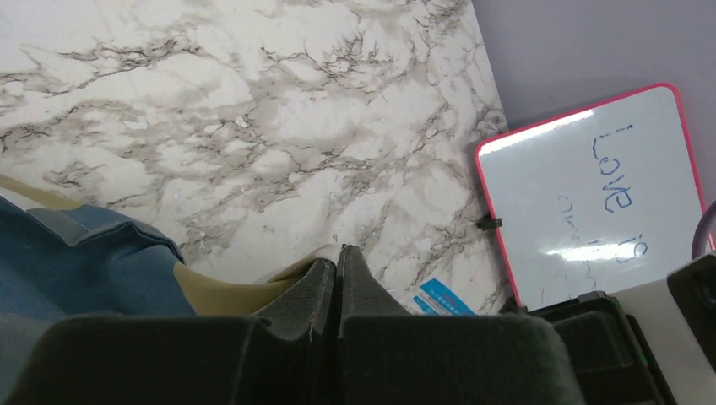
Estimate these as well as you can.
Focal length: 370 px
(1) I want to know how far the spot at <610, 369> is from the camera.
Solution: 14.0 cm.
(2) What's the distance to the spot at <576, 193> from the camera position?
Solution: 55.5 cm.
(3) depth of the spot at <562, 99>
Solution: 64.4 cm.
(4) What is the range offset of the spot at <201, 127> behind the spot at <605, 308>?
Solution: 16.3 cm.
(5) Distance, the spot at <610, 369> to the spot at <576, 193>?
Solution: 48.3 cm.
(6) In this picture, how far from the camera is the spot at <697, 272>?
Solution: 13.7 cm.
